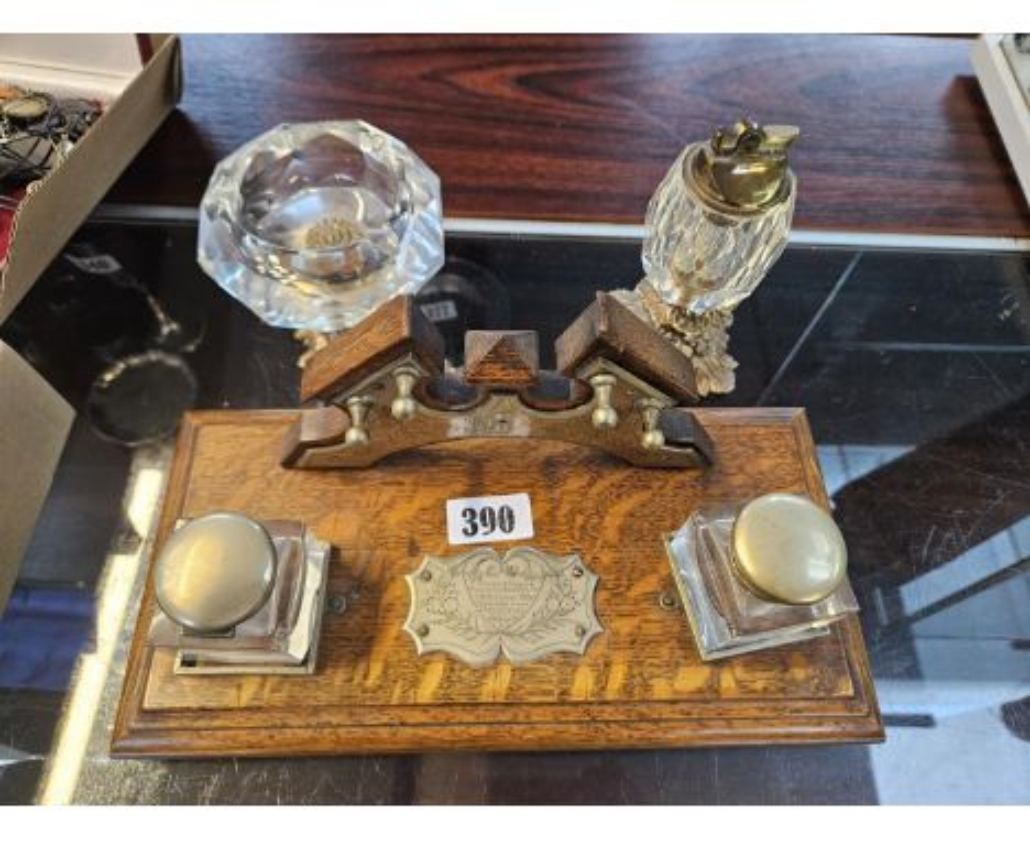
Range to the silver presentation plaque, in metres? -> 0.585
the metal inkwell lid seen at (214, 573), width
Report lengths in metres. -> 0.051
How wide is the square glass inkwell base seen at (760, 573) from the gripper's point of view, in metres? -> 0.072
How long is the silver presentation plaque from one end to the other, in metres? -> 0.083
